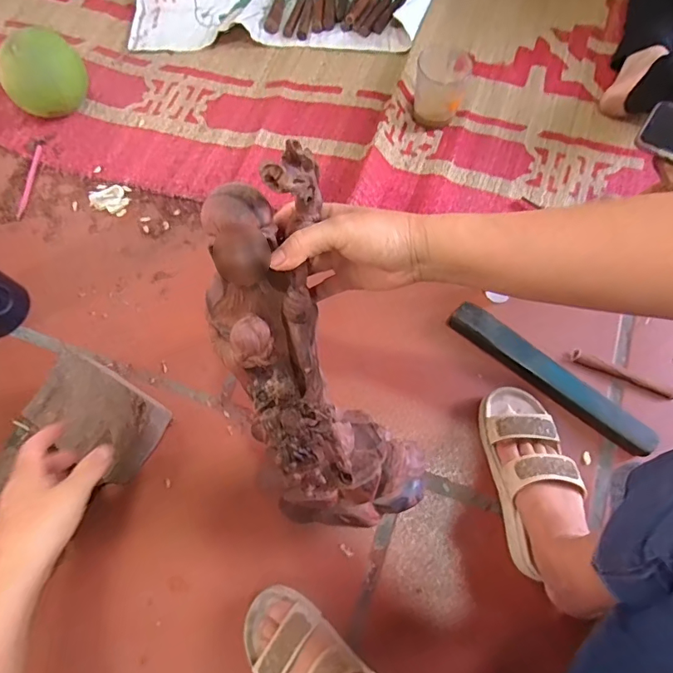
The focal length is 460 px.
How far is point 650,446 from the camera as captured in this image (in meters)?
0.58

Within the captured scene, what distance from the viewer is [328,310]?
2.160 ft

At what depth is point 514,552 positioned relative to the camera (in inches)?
22.04

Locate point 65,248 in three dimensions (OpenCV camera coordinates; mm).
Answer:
(-438, -142, 746)

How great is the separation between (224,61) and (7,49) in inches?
13.77

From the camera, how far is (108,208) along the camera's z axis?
74.9 cm

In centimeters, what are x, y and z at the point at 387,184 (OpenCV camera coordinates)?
(8.5, -25.1, 76.5)

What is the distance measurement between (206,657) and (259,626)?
84 millimetres

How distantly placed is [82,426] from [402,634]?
1.486 feet

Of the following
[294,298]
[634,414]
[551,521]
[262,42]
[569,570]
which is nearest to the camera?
[294,298]

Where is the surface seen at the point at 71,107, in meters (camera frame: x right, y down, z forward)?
(-0.465, -0.401, 0.808)

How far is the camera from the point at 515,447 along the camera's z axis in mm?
571

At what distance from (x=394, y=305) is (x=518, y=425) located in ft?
0.77

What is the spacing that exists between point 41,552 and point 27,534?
0.02 meters

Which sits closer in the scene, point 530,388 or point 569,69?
point 530,388

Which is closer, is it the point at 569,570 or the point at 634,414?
the point at 569,570

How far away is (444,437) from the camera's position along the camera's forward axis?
2.065 feet

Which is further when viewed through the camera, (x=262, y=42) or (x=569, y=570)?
(x=262, y=42)

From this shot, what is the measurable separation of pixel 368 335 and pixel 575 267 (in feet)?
1.30

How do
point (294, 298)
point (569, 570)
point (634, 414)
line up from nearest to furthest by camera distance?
1. point (294, 298)
2. point (569, 570)
3. point (634, 414)

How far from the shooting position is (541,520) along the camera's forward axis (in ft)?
1.66

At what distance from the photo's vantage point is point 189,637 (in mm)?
553

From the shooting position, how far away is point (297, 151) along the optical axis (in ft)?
0.92
